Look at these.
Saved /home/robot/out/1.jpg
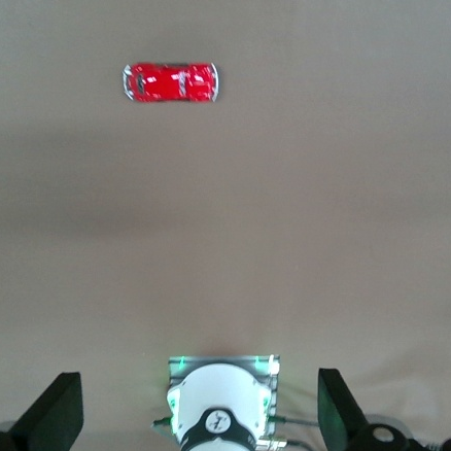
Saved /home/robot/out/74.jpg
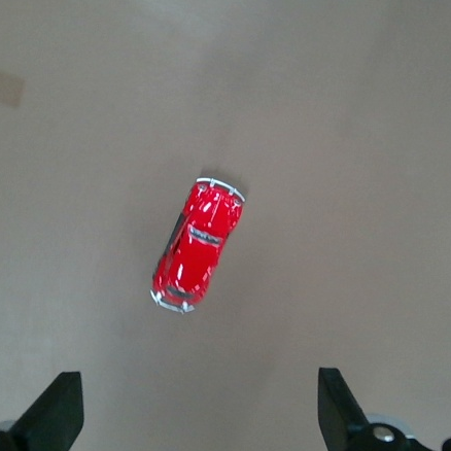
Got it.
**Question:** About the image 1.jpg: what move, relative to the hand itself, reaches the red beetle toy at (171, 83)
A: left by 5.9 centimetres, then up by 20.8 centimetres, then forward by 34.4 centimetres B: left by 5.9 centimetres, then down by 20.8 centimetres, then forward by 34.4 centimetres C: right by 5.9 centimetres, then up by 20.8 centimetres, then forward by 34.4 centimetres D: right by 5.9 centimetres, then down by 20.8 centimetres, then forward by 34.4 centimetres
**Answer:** A: left by 5.9 centimetres, then up by 20.8 centimetres, then forward by 34.4 centimetres

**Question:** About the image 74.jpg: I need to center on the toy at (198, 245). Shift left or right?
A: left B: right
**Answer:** A: left

